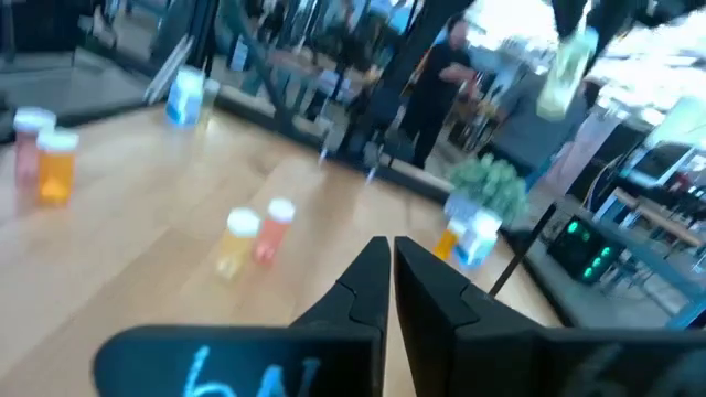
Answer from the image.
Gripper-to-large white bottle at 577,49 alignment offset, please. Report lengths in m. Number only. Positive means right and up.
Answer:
+0.173, +0.071
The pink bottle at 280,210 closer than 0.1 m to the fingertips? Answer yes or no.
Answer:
no
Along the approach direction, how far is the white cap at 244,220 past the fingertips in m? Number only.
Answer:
0.181
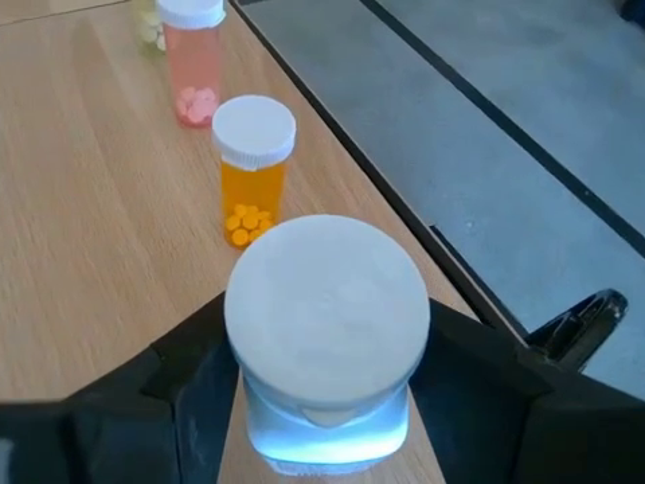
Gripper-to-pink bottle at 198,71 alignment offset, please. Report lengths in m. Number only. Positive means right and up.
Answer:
-0.048, +0.058
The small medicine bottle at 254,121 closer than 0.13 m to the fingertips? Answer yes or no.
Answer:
yes
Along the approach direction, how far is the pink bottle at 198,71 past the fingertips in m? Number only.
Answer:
0.107
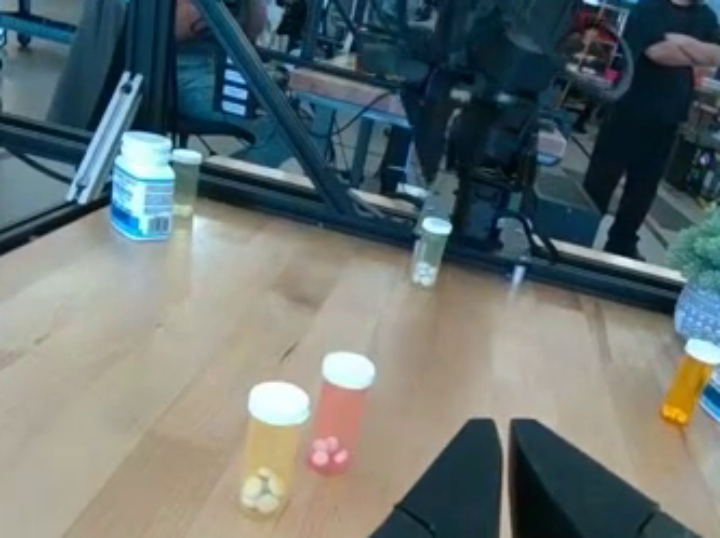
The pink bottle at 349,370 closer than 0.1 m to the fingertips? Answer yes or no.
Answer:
no
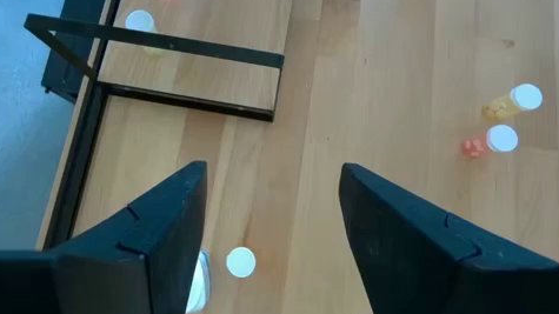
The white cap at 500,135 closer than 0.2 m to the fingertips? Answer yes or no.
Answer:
no
